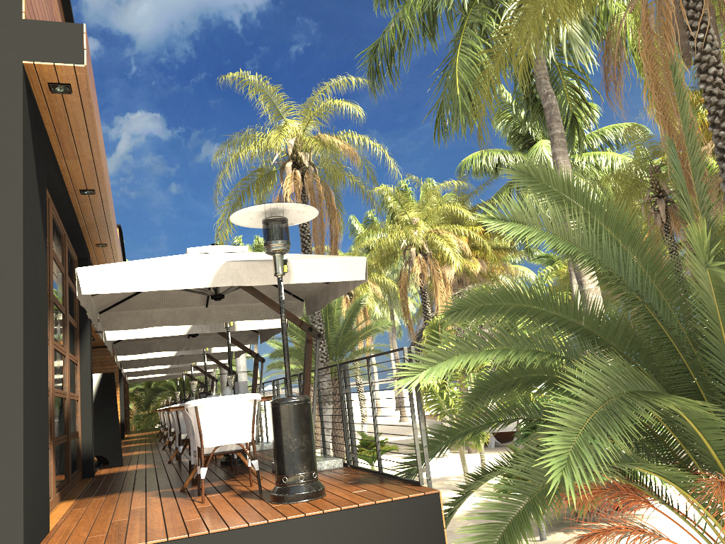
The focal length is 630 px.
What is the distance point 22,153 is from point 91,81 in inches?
37.6

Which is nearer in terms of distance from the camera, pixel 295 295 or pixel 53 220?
pixel 53 220

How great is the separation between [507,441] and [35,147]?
70.6 ft

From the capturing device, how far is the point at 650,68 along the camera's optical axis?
22.3 feet

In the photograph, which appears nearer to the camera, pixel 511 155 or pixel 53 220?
pixel 53 220

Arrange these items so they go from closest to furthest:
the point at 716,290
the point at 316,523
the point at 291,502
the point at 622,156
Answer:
the point at 716,290, the point at 316,523, the point at 291,502, the point at 622,156

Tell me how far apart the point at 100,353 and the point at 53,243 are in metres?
15.6

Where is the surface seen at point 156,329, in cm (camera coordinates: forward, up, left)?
(814, -90, 267)

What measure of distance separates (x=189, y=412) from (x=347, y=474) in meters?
1.50

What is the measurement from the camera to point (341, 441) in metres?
21.0

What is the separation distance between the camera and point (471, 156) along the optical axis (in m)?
29.4

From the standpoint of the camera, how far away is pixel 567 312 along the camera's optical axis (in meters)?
5.52

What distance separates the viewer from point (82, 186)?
623 cm

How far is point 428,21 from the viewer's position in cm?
1489

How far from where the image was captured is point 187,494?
544cm

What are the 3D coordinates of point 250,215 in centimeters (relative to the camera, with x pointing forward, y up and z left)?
(498, 35, 89)

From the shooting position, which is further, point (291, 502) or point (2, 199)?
point (291, 502)

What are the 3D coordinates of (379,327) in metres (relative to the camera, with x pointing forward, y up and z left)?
(21.46, -2.31, -0.57)

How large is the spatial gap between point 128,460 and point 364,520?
23.9ft

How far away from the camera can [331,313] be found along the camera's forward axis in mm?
21319

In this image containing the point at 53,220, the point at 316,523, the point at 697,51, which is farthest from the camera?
the point at 697,51

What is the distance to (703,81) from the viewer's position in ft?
23.3

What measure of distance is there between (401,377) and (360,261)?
19446 mm
